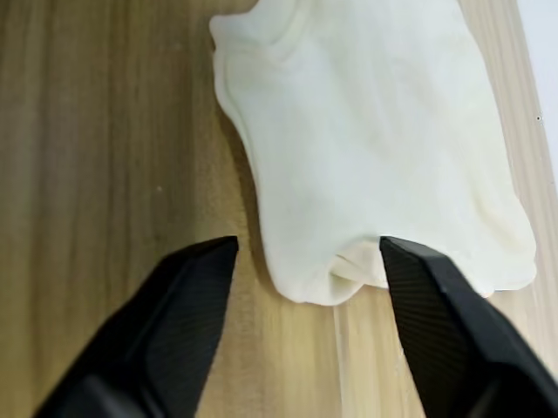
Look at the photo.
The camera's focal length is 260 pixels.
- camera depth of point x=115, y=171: 3.5 inches
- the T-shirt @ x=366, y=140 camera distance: 5.5 inches
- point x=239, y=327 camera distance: 4.1 inches
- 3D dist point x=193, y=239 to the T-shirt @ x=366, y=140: 4.0 inches
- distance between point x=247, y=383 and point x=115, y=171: 3.6 inches
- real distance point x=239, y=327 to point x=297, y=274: 1.2 inches
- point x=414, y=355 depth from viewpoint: 2.9 inches
